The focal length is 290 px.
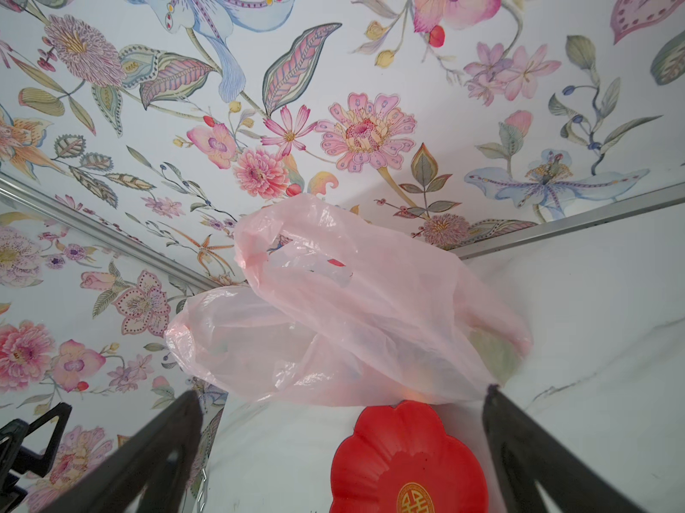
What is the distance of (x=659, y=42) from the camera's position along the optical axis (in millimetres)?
295

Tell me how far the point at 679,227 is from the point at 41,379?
1.158m

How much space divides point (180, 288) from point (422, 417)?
77.6 cm

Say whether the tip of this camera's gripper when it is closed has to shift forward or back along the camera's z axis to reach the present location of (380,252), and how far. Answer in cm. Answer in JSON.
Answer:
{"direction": "forward", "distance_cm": 17.1}

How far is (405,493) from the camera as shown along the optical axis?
1.455ft

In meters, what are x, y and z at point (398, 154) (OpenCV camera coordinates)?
(0.091, -0.157, 0.461)

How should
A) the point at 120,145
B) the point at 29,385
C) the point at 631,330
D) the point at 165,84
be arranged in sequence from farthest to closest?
the point at 29,385, the point at 120,145, the point at 165,84, the point at 631,330

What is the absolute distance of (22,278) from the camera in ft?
2.082

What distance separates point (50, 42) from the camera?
0.384 m

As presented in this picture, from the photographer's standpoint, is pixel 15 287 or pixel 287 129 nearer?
pixel 287 129

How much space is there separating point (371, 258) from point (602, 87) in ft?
1.157

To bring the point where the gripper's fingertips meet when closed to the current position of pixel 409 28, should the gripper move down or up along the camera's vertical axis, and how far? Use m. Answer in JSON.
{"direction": "up", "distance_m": 0.291}

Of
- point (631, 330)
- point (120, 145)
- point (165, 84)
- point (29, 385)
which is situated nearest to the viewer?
point (631, 330)

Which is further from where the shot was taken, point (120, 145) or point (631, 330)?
point (120, 145)

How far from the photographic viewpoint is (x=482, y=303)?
37.9 cm

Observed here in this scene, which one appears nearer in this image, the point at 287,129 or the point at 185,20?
the point at 185,20

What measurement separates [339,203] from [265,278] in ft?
1.182

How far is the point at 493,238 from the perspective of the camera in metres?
0.560

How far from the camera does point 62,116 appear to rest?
1.588 ft

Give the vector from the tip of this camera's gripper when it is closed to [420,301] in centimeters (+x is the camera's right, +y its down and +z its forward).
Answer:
(8.1, -0.4, 19.6)

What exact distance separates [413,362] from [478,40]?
354 mm

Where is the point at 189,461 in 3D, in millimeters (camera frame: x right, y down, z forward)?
(-47, 59, 91)

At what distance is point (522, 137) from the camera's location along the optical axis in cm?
40.8

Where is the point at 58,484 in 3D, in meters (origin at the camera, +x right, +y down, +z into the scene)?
(-0.601, 0.452, 0.620)

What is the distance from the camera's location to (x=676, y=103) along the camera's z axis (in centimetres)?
34.2

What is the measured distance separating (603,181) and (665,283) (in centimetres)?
16.3

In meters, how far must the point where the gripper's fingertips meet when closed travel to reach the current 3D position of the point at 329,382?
0.314
